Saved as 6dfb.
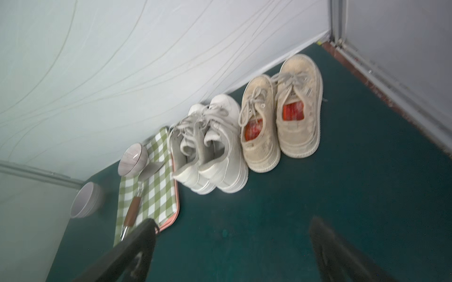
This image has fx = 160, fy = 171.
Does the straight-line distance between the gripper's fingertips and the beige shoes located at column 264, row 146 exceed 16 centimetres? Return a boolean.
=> true
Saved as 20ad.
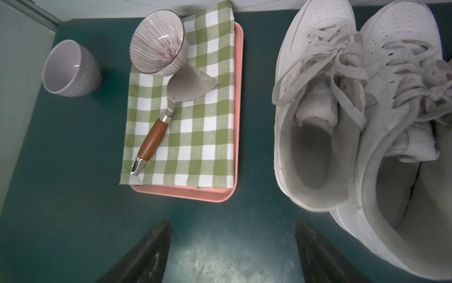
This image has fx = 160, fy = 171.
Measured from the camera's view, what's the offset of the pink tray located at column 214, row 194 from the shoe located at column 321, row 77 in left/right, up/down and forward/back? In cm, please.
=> 12.0 centimetres left, 14.7 centimetres down and 10.0 centimetres forward
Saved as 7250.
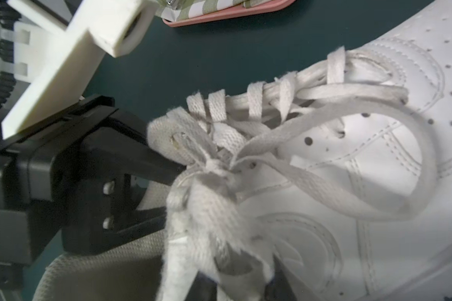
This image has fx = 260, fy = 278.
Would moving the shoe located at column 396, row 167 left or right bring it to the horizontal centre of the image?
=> left
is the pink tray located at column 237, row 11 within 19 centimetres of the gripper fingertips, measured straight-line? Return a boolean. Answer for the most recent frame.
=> false
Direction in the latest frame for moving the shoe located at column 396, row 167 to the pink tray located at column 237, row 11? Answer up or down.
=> up
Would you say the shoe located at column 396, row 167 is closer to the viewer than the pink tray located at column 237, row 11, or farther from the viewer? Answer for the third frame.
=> closer
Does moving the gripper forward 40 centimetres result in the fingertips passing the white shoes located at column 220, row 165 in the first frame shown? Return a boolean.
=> true
